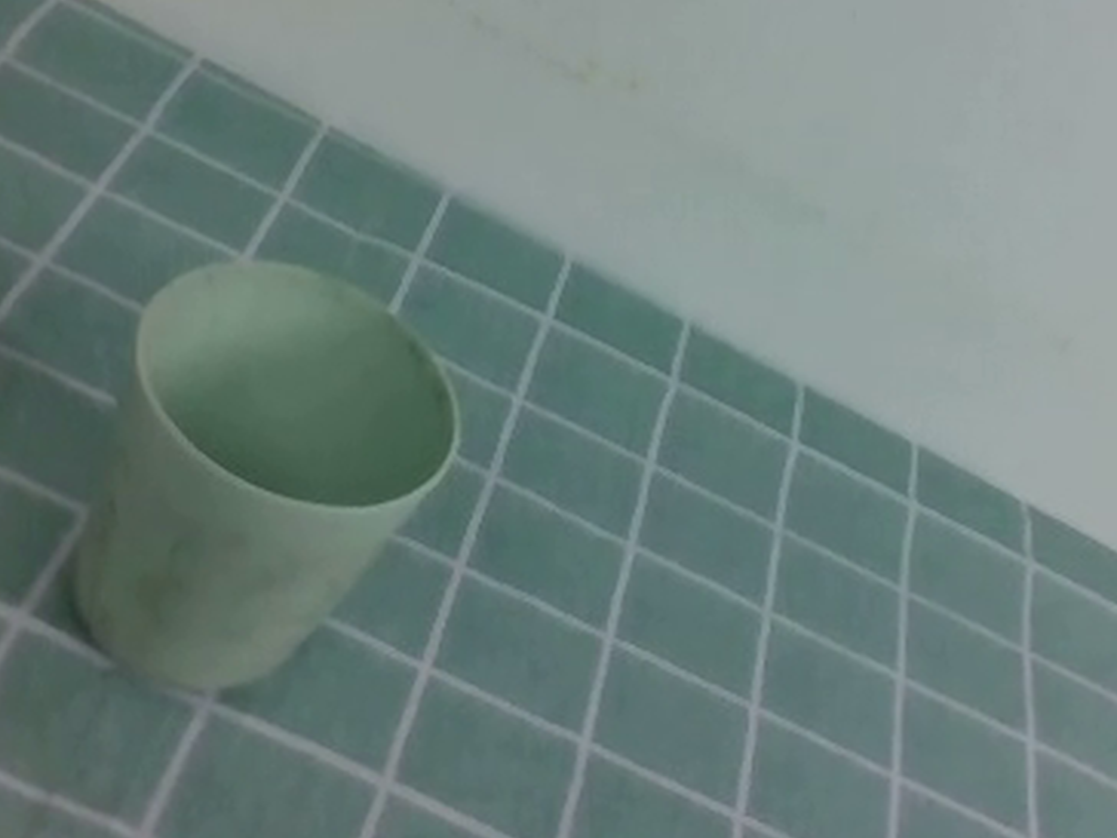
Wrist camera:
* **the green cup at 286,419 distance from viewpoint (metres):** 0.485
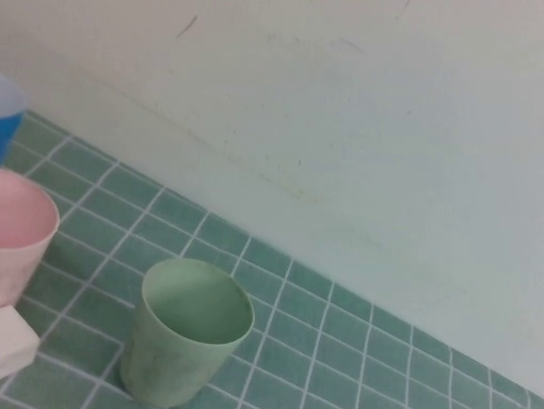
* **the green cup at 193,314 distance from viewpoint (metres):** 0.485
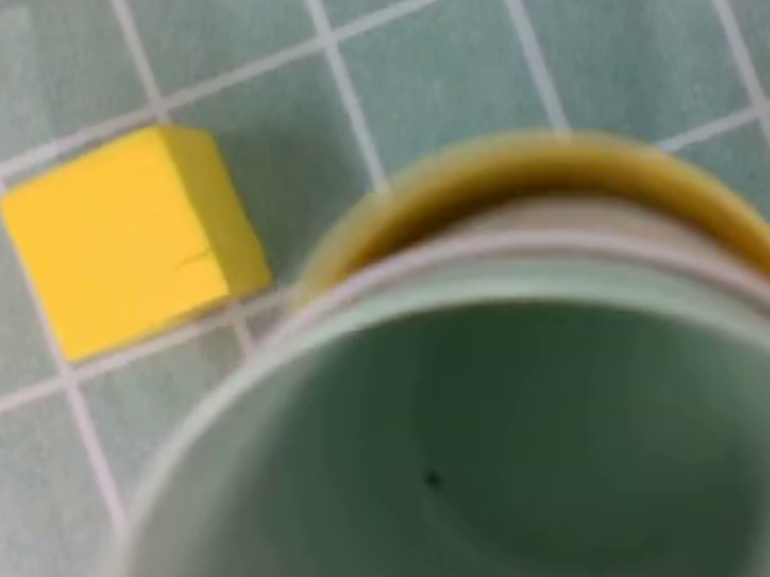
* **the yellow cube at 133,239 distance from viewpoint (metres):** 0.256
